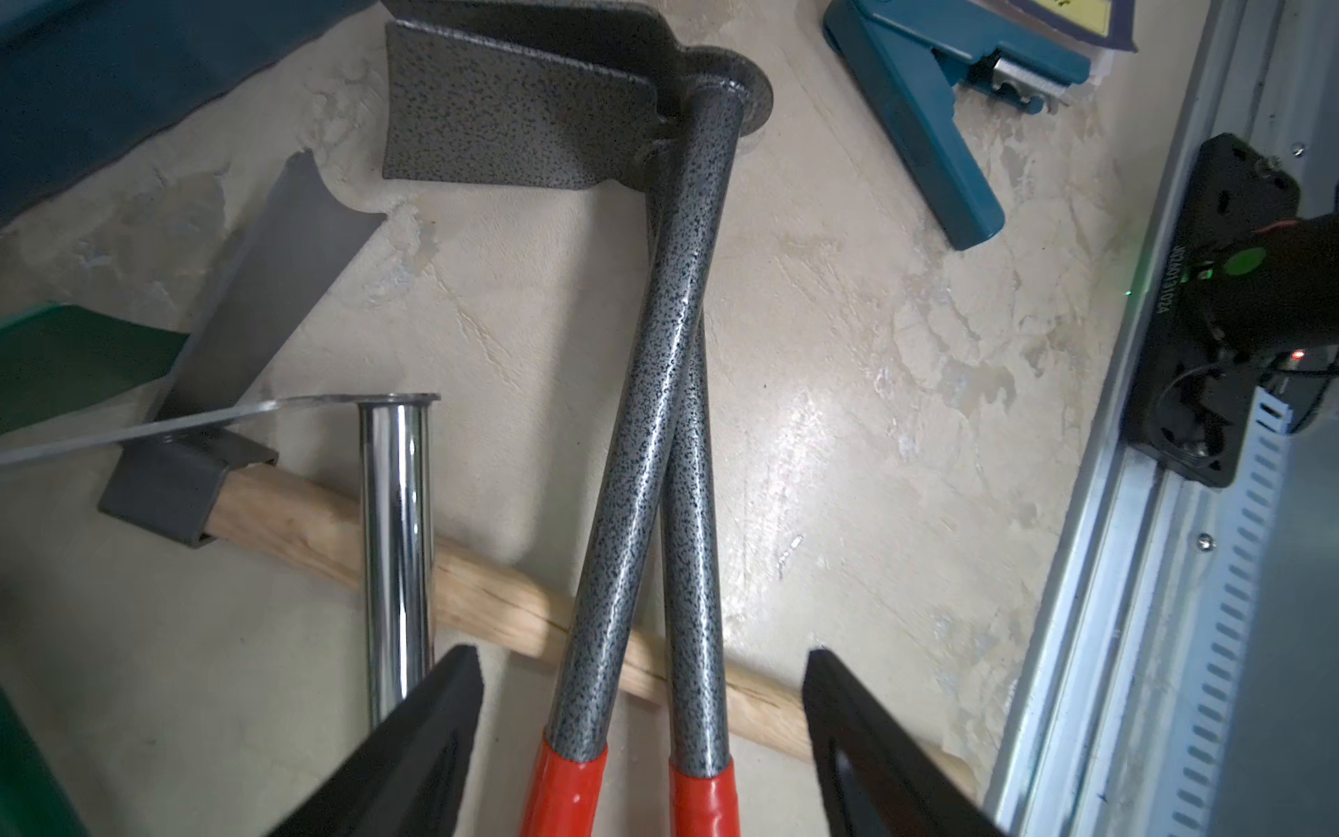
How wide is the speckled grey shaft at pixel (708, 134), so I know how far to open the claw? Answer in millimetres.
20 millimeters
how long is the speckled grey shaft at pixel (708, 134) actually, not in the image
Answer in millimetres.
229 millimeters
